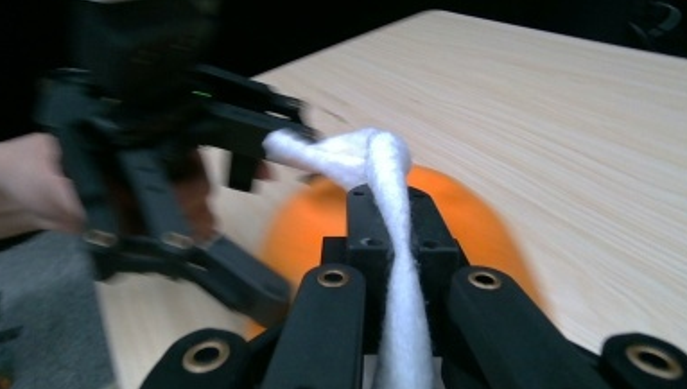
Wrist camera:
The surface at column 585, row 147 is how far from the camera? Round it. About 33 centimeters from the camera.
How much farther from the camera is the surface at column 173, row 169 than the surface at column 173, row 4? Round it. The surface at column 173, row 169 is 4 centimeters farther back.
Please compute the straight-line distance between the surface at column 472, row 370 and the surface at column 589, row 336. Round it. 19 centimeters or so.
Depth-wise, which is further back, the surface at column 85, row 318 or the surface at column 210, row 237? That would be the surface at column 85, row 318.
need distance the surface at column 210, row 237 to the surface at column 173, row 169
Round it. About 7 centimeters.
